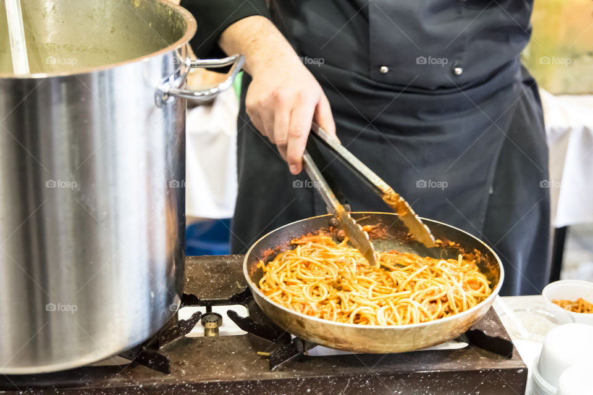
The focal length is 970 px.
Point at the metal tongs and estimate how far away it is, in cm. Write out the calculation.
Pixel: (369, 181)
Endpoints: (307, 145), (433, 245)
Size in the image = sqrt((433 - 307)^2 + (245 - 145)^2) = 161 px
Real size: about 20.0 cm
Distance from the camera = focal length * real size / size in the image = 970 * 20.0 / 161 = 120.5 cm
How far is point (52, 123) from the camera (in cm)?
93.6
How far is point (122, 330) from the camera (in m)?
1.045
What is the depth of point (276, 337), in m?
1.130
